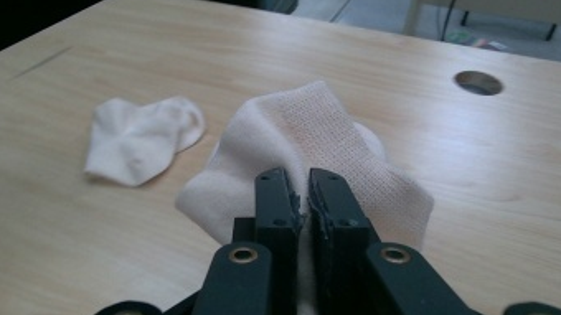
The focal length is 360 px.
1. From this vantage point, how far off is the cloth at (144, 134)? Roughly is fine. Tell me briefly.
Maybe 13 inches.
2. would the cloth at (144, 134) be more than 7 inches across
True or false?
false
